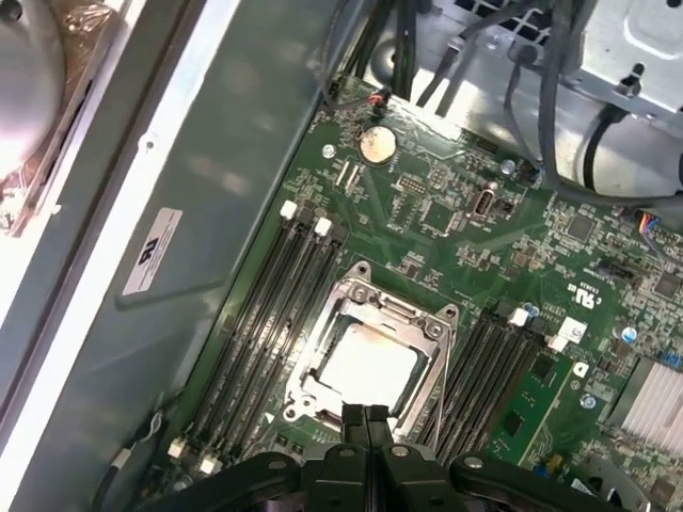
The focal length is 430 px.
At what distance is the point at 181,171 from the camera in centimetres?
12.8

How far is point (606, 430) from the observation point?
239mm

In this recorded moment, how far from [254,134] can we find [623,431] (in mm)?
251

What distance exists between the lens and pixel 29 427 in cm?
9.8

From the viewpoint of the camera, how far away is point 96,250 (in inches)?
3.77

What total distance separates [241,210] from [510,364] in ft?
0.551

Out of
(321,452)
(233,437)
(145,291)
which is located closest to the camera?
(321,452)

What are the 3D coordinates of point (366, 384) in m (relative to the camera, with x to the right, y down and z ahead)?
(0.015, 0.069, 0.236)

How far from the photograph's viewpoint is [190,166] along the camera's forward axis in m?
0.132

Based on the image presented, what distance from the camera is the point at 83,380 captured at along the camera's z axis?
0.427 feet

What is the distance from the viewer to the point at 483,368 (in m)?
0.236

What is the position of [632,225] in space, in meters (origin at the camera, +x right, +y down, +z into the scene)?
(0.164, -0.020, 0.234)

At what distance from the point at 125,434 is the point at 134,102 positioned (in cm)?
17.2

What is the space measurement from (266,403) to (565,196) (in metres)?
0.207

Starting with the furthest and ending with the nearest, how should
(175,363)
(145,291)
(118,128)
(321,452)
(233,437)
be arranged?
(233,437) → (175,363) → (145,291) → (321,452) → (118,128)

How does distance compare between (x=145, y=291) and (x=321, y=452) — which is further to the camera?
(x=145, y=291)

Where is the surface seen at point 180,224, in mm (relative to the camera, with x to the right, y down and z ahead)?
(-54, -13, 146)

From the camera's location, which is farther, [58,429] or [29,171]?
[29,171]

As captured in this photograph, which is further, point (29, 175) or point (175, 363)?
point (29, 175)

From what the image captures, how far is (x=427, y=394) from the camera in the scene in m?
0.241

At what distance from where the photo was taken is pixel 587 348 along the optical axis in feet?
0.780

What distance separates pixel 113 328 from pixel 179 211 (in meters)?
0.043

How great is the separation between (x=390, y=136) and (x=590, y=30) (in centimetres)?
10.3
